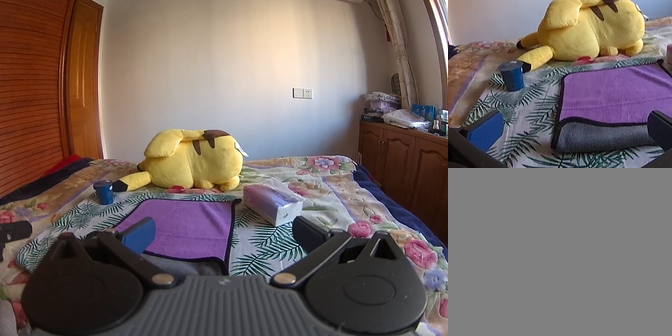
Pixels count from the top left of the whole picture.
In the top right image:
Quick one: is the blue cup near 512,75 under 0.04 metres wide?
no
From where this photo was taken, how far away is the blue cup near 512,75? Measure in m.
It's roughly 0.539 metres from the lens.
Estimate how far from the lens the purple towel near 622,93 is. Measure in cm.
It's about 48.6 centimetres away.
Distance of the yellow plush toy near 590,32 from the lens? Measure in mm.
732 millimetres or so.
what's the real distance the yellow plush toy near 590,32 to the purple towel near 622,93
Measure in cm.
Somewhere around 30.2 centimetres.
